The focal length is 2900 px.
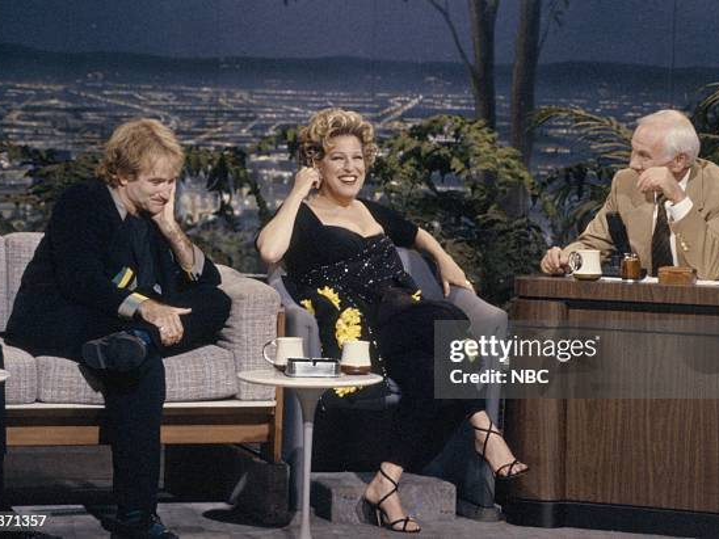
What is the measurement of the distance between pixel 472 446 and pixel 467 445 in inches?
3.4

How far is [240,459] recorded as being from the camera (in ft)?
30.1

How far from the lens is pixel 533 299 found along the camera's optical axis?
28.9 ft

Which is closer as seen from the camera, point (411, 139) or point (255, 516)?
point (255, 516)

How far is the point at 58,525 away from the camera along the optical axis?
8516mm

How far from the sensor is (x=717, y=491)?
8.55 metres

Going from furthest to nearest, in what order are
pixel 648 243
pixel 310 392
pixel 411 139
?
pixel 411 139 > pixel 648 243 > pixel 310 392

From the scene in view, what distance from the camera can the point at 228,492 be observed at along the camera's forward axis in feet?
30.7

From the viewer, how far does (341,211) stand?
959cm

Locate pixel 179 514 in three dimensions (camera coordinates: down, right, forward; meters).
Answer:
(0.76, -0.56, 8.95)

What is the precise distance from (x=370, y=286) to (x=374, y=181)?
337 centimetres

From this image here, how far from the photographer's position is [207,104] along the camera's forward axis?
13.7m

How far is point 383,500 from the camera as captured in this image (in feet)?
28.6

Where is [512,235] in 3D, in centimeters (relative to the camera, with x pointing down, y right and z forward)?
(-15, 66, 1250)

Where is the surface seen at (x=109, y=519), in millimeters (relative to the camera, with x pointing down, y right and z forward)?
(749, -747, 8665)

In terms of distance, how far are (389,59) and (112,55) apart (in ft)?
4.35

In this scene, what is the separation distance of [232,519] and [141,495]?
0.92 m

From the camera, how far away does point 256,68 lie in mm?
13766

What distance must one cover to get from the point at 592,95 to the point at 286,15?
1505 mm

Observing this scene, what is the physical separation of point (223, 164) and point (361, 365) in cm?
503

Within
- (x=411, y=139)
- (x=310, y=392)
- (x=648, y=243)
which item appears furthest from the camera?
(x=411, y=139)

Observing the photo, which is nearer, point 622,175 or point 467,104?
point 622,175

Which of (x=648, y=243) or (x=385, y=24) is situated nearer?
(x=648, y=243)
